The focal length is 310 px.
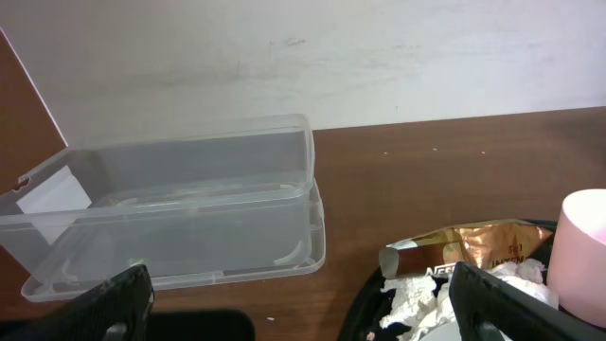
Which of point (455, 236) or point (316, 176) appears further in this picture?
point (316, 176)

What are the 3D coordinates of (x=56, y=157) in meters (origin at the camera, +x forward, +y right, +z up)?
(0.374, -0.305, 0.017)

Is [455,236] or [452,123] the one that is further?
[452,123]

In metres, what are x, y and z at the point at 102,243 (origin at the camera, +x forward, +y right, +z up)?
(0.286, -0.189, -0.068)

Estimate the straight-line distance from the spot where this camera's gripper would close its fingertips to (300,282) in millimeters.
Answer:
222

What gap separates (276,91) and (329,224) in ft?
1.035

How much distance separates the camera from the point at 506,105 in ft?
1.923

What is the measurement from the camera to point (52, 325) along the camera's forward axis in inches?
2.37

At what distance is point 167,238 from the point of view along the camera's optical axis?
11.16 inches

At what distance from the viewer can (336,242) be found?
34.7 cm

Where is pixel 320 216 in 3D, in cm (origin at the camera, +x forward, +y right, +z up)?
(38.4, 2.0, -5.6)

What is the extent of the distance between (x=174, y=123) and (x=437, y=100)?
0.524 meters

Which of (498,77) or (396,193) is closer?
(396,193)

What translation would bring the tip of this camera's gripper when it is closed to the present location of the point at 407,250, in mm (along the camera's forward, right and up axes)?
(141, 81, -27)

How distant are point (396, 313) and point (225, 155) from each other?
306mm

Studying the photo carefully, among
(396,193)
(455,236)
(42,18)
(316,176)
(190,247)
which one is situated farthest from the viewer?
(42,18)

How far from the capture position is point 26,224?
26.4 cm

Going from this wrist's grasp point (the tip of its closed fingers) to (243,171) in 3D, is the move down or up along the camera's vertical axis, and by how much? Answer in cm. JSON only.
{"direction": "up", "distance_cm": 3.3}

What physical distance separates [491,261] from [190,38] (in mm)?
557

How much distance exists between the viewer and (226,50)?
1.813 ft

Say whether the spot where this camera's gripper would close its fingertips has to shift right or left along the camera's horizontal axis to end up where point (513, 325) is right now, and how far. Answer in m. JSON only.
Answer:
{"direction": "right", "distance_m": 0.048}

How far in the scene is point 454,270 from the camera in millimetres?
94

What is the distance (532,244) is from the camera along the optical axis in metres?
0.271

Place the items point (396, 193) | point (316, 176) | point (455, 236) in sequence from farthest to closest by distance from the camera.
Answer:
point (316, 176) → point (396, 193) → point (455, 236)

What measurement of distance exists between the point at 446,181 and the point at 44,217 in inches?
17.85

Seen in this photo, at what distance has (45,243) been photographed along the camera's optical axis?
28.6 cm

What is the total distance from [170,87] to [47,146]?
0.279m
